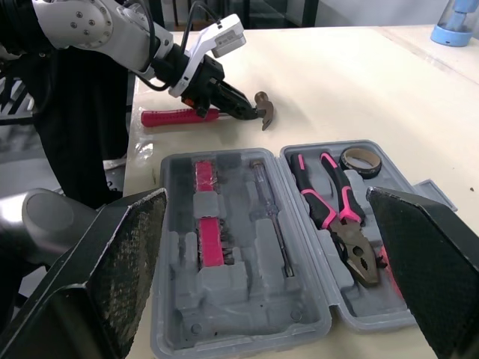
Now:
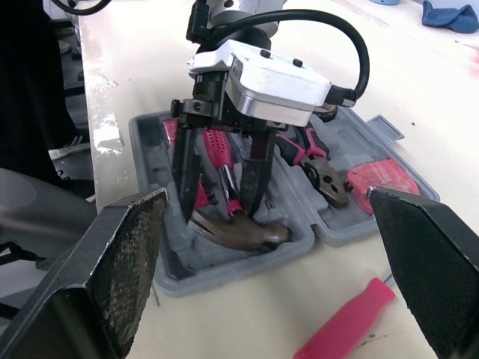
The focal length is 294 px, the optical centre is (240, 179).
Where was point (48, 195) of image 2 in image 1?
[84, 217]
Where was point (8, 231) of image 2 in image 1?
[42, 253]
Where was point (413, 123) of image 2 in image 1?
[472, 189]
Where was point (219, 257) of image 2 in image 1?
[224, 327]
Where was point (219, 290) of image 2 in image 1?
out of view
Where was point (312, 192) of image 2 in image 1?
[338, 265]
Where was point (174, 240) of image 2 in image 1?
[181, 298]
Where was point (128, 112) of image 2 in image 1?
[165, 149]
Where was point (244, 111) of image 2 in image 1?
moved
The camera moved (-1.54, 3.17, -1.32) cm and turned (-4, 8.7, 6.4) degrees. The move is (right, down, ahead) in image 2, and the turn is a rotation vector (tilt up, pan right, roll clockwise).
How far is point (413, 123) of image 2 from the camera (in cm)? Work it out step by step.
Same point in image 1: (472, 189)
Lens distortion: too large to triangulate
Depth ≈ 36.6 cm
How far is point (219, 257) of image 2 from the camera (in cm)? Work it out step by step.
Same point in image 1: (224, 327)
Lens distortion: small
Without the rotation = (224, 327) rotated by (4, -8.7, -6.4) degrees = (195, 307)
Disparity in y = 307 − 257 = 50 px
Pixels from centre = 307 − 179 = 128 px
Depth = (focal length × move down − pixels from centre × move ahead) ÷ disparity = (294 × 3.17 − 128 × (-1.32)) ÷ 50 = (931.98 − (-168.96)) ÷ 50 = 1100.94 ÷ 50 = 22.0 cm
